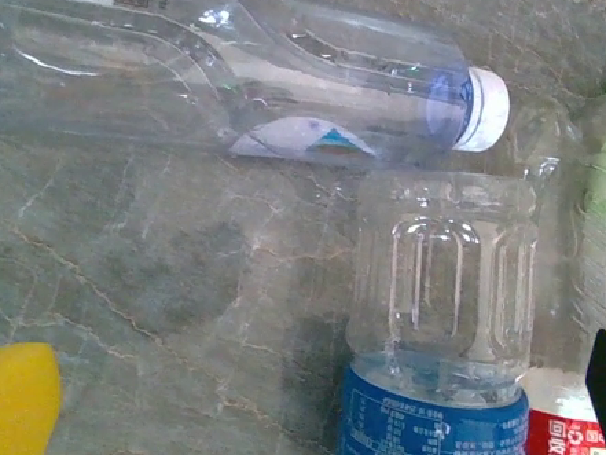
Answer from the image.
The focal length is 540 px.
Which side edge of the image is the blue-labelled bottle seen at <436, 408> not close to, left or right?
(A) right (B) left
B
If you pull the white cap seen at <491, 107> toward the centre of the photo, on which side of it are you, left or right?
(A) right (B) left
B
Which side of the white cap seen at <491, 107> do I put my fingers on to slide it farther from the gripper, left or right, in the camera view?
(A) left (B) right
A
